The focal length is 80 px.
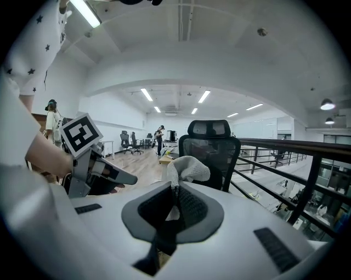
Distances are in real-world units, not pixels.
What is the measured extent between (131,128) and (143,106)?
1665 millimetres

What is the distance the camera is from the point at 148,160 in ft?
10.60

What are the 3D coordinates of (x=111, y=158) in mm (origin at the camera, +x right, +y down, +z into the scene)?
(-2660, 709, 2810)

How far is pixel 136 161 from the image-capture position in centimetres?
284.2

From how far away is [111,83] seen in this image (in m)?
1.38

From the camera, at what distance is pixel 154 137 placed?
13.310 ft

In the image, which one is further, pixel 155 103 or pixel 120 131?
pixel 155 103

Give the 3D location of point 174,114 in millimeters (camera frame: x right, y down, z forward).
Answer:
(-146, -1777, 5254)

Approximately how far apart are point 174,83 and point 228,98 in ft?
11.10

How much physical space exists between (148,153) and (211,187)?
4150mm

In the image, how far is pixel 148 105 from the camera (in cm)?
508.3

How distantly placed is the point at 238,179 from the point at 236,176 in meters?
0.12

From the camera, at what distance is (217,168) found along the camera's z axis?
582mm

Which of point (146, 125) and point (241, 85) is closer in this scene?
point (241, 85)

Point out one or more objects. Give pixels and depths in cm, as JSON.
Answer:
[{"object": "cloth", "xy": [188, 168], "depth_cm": 11.9}]

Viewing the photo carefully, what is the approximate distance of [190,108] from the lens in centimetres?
508.9

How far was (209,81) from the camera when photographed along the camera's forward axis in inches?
55.84

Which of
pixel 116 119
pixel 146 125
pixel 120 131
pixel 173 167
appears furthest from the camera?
pixel 146 125
